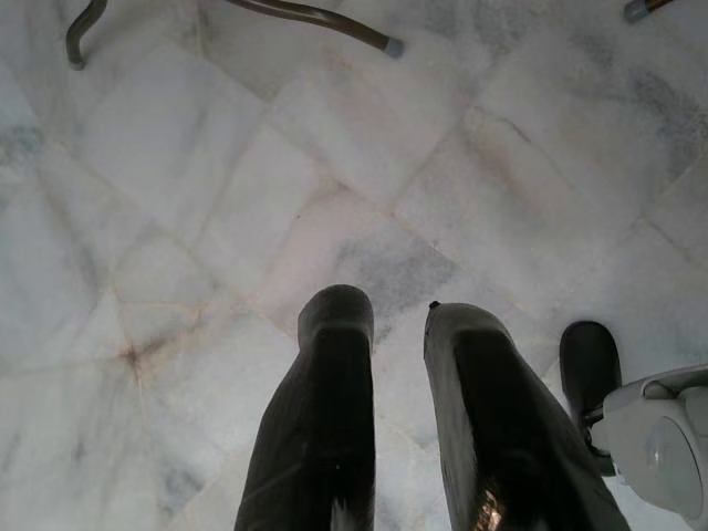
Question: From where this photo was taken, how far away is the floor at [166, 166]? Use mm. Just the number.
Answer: 832

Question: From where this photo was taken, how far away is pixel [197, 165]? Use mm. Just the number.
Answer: 810

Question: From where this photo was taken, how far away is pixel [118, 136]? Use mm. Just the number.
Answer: 871

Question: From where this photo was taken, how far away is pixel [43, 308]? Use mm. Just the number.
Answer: 896

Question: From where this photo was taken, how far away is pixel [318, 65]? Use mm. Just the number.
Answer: 750

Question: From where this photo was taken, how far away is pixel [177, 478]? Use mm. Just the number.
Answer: 788

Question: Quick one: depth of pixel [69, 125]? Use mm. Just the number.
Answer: 904

